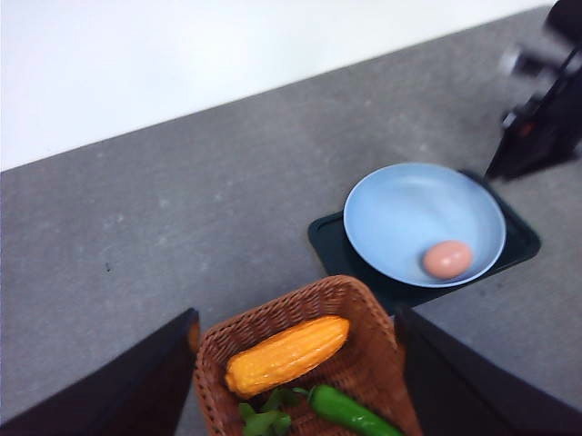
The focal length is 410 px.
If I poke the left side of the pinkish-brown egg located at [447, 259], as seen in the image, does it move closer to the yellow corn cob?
No.

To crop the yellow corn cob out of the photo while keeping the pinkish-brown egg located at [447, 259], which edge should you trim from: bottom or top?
Bottom.

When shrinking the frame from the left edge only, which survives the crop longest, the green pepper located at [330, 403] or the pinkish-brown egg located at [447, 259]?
The pinkish-brown egg.

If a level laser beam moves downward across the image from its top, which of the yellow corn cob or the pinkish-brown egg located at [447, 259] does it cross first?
The pinkish-brown egg.

